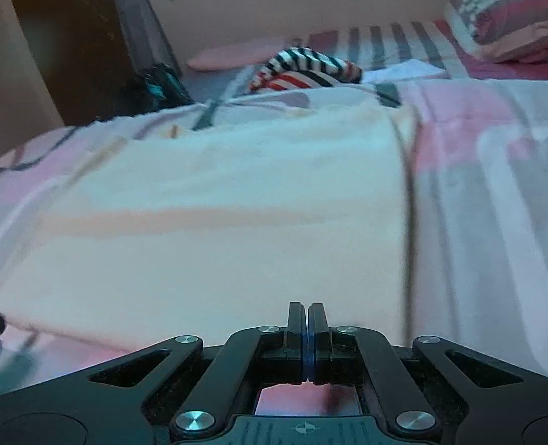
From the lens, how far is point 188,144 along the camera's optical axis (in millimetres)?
422

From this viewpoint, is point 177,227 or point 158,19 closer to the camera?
point 177,227

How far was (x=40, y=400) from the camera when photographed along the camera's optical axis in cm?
5.7

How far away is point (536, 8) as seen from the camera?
87.0 cm

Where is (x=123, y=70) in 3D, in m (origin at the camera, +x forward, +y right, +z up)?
(2.100, -0.959, 0.942)

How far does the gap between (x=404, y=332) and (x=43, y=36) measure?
9.325ft

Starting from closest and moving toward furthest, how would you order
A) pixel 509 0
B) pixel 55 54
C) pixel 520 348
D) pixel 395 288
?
pixel 520 348 → pixel 395 288 → pixel 509 0 → pixel 55 54

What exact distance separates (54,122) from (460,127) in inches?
115.74

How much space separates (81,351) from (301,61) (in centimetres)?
84.9

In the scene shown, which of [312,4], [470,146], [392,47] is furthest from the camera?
[312,4]

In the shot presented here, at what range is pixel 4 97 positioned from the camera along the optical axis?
204.0 centimetres

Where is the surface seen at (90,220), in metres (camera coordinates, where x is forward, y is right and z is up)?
(0.354, -0.188, 0.002)

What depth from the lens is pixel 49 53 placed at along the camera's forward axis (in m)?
2.110

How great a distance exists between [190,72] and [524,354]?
6.316 feet

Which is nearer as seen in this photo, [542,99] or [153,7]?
[542,99]

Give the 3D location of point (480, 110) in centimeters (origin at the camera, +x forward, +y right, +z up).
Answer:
(33.2, 20.9, 11.6)

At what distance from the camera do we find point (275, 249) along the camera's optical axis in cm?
25.8

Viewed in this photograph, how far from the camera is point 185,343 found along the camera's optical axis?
0.091 metres

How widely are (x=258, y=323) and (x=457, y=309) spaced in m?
0.114

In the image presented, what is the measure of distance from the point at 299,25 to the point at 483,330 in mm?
1923

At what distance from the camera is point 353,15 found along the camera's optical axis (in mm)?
1667

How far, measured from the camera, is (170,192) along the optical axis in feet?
1.156

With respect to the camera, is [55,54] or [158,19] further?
[55,54]
